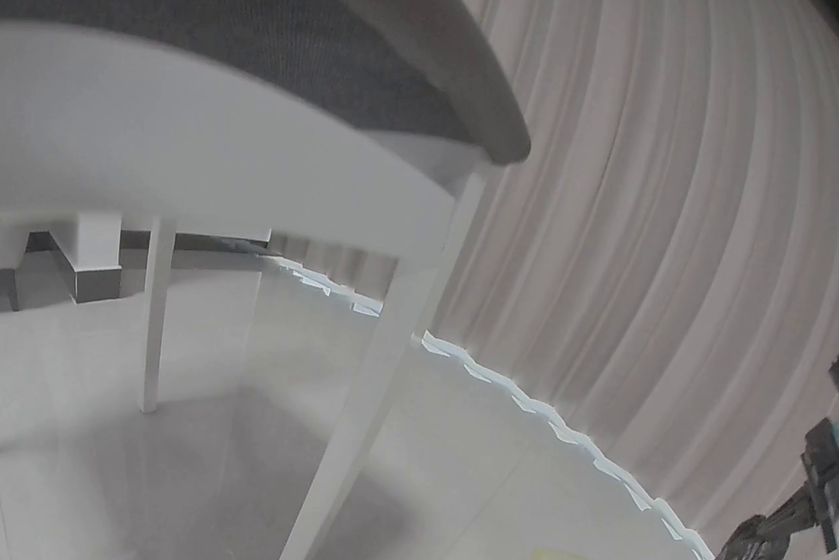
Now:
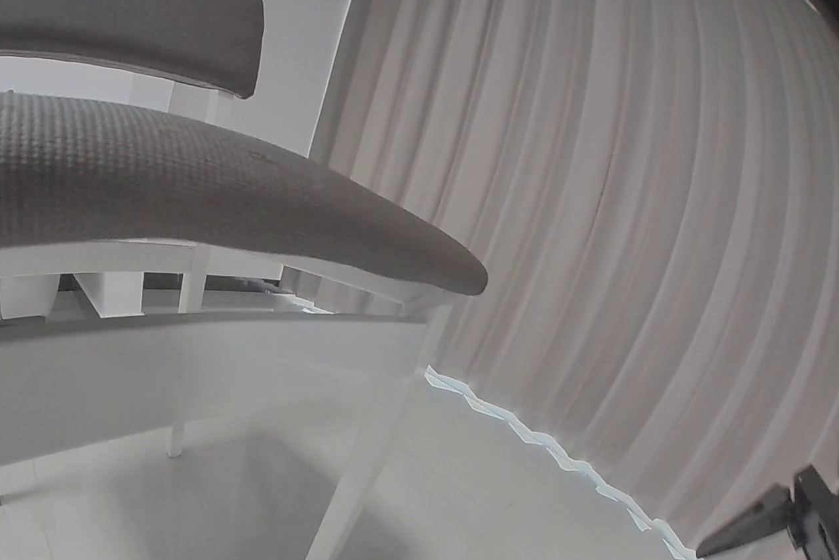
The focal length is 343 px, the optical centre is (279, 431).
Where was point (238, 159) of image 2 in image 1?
moved
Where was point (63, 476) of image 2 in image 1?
[24, 435]
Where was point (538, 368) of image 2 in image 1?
[537, 335]
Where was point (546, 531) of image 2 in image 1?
[549, 500]
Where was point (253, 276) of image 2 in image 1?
[238, 236]
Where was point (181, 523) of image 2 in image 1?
[153, 485]
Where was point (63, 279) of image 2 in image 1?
[36, 237]
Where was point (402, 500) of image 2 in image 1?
[401, 462]
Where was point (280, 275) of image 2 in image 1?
[268, 237]
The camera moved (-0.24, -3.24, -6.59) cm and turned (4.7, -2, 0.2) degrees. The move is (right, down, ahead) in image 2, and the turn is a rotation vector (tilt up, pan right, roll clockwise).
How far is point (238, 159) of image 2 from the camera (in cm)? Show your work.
In image 1: it moved, so can't triangulate
Depth: about 6.9 cm
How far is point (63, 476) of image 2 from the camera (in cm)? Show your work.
In image 1: (24, 435)
Lens distortion: too large to triangulate
Depth: about 53.4 cm
